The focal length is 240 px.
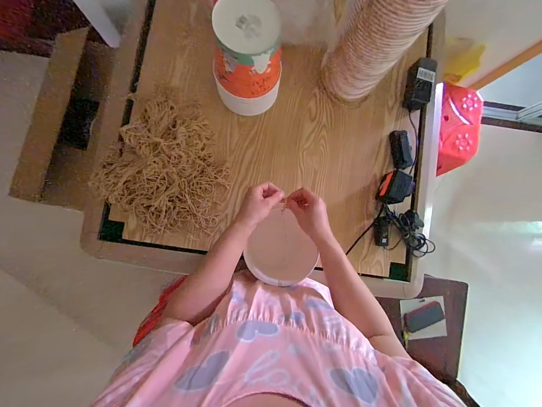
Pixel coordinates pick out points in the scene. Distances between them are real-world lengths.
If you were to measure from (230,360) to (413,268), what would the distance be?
1.951ft

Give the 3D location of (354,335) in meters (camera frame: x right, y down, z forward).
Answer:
(0.116, 0.183, 0.330)

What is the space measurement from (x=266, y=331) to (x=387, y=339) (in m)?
0.23

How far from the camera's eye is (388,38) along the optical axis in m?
0.46

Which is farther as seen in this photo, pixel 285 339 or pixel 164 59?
pixel 164 59

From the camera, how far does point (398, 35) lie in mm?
454

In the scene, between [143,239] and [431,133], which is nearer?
[143,239]

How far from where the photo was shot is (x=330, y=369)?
27.4 cm

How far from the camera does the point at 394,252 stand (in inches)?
25.96

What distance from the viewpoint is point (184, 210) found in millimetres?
601

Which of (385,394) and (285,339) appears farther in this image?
(285,339)

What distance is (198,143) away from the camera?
2.010 ft

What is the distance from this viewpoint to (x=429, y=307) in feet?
3.28

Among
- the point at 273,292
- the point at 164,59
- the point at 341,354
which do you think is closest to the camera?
the point at 341,354

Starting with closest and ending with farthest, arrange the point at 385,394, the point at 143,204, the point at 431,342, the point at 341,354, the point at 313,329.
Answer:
the point at 385,394
the point at 341,354
the point at 313,329
the point at 143,204
the point at 431,342

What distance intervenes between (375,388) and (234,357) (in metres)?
0.16

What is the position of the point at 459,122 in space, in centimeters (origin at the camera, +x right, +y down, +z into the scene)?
(71.1, -30.6, 89.7)

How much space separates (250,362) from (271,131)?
556mm

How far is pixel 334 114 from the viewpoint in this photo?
685mm

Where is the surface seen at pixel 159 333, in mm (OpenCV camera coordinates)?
(-160, 186, 341)

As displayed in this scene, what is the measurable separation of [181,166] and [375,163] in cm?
52.9

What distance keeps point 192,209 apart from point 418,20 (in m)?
0.60

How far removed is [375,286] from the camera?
0.69 metres
